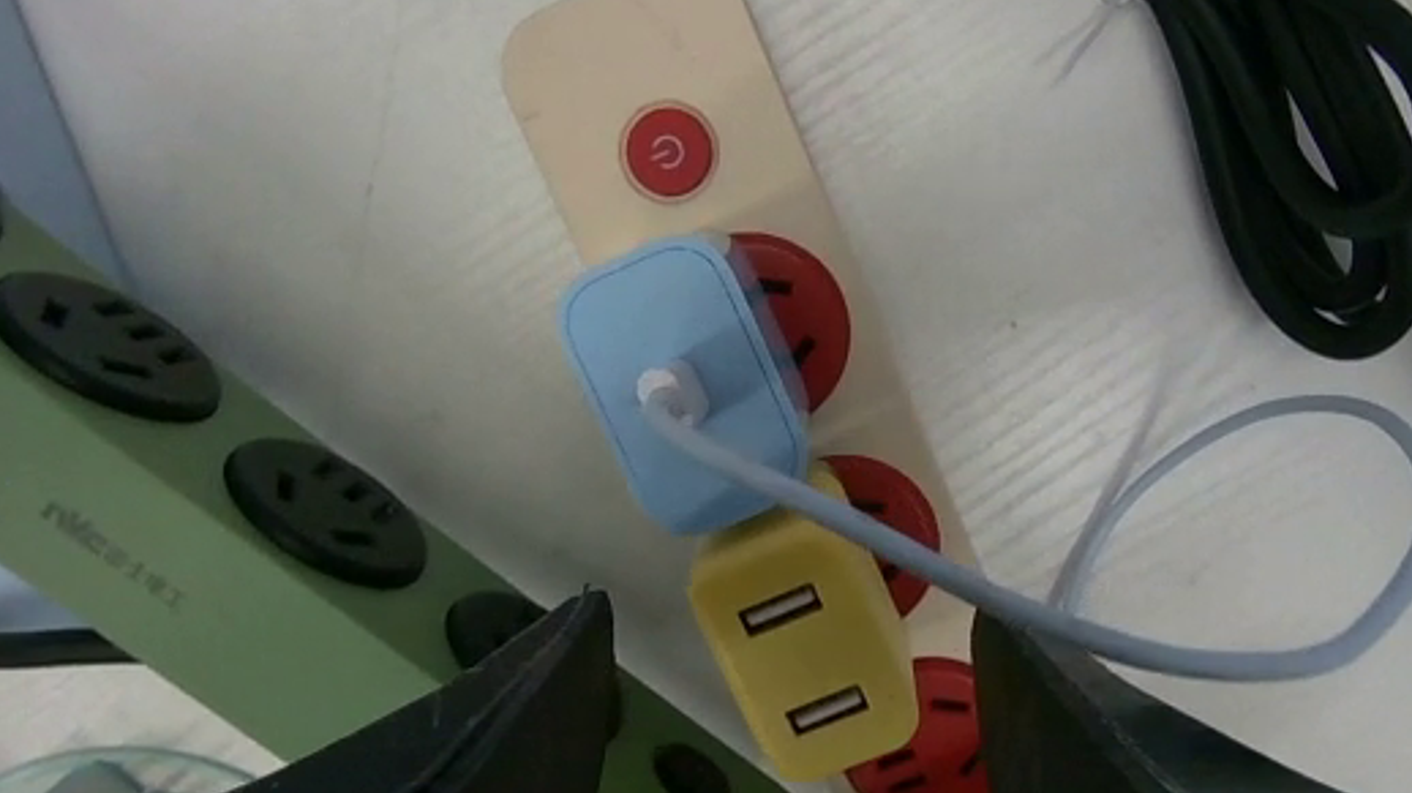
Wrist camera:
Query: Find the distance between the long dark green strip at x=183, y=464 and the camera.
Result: Around 0.17 m.
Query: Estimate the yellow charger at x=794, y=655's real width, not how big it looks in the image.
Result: Something like 0.03 m.
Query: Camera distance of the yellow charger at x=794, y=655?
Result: 0.16 m, roughly.
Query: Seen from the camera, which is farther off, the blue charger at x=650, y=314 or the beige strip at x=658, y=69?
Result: The beige strip.
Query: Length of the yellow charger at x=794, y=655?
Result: Best guess, 0.04 m.
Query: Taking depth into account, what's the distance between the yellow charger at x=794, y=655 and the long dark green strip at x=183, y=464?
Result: Roughly 0.10 m in a straight line.
